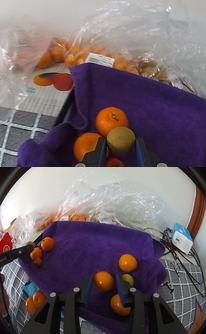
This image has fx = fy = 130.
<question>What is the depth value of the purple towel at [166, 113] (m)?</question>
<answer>0.224</answer>
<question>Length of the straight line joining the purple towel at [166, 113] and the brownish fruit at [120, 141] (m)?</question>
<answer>0.158</answer>
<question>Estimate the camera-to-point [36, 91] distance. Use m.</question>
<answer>0.221</answer>
